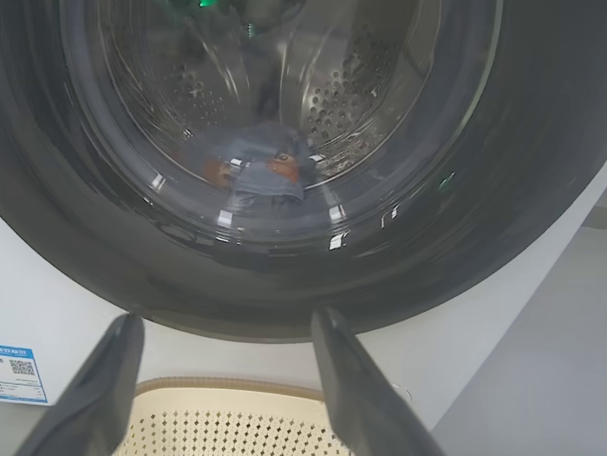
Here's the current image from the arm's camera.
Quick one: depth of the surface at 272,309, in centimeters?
37 centimeters.
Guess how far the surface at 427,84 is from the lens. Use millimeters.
338 millimeters.
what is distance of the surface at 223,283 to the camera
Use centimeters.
35 centimeters.
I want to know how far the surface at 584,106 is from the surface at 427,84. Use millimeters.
101 millimeters.
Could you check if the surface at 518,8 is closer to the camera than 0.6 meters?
Yes.
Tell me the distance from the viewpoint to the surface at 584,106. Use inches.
12 inches.
